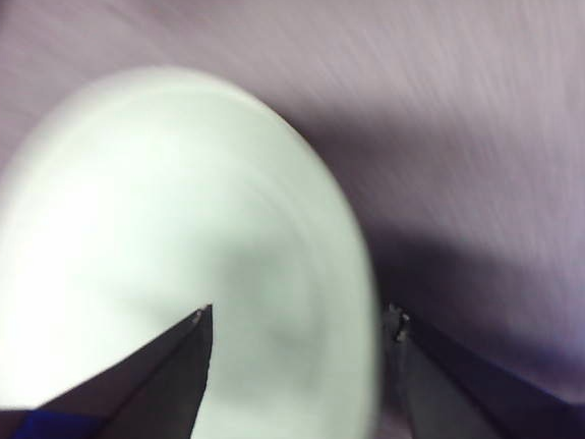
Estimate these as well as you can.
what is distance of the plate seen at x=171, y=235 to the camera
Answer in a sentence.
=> Its depth is about 8 inches.
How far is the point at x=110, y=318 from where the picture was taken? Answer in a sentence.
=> I'd estimate 9 inches.
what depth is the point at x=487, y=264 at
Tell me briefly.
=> About 6 inches.
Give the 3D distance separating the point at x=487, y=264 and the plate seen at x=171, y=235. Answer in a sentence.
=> It comes to 5 inches.
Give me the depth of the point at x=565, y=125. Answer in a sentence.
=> It's about 6 inches away.
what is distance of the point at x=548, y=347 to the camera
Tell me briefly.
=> Somewhere near 6 inches.
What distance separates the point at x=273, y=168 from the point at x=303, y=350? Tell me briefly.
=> roughly 3 inches
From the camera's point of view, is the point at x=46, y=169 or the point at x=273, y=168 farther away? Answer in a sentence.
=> The point at x=46, y=169 is farther.
